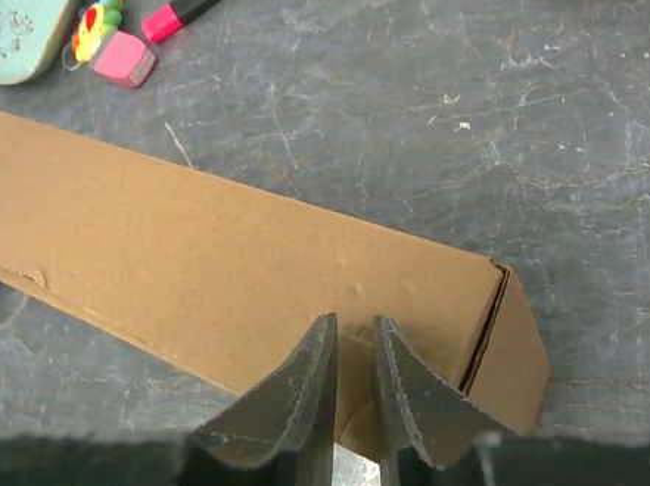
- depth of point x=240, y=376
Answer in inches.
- I'd estimate 6.5in.
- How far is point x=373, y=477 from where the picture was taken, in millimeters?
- Looks like 320mm.
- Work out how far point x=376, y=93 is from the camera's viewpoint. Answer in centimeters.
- Roughly 41.2cm.
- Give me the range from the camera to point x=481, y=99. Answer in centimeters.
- It's roughly 37.5cm from the lens.
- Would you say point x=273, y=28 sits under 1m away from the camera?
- yes
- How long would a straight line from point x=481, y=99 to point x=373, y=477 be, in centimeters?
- ~24.5cm
